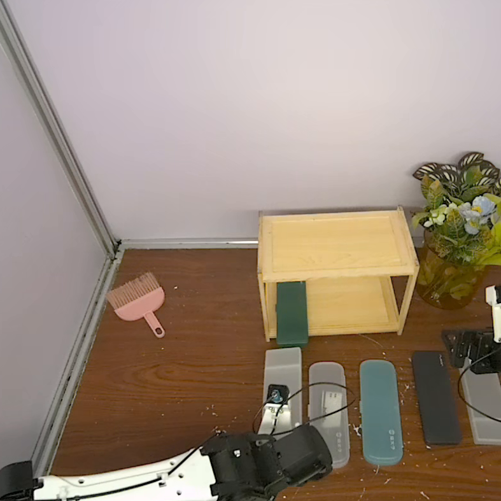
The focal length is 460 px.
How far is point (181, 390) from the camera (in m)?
0.968
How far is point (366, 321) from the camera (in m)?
1.053
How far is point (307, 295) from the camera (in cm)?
109.7
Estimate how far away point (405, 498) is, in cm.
82.8
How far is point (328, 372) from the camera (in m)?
0.977
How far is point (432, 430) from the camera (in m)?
0.903
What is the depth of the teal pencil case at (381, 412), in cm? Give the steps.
True size ≈ 21.7 cm
Edge pixels: (378, 359), (384, 465)
Apparent size = √((384 - 378)² + (465 - 359)²) = 106 px
Distance = focal length · true size / apparent size = 460 · 21.7 / 106 = 94.2 cm
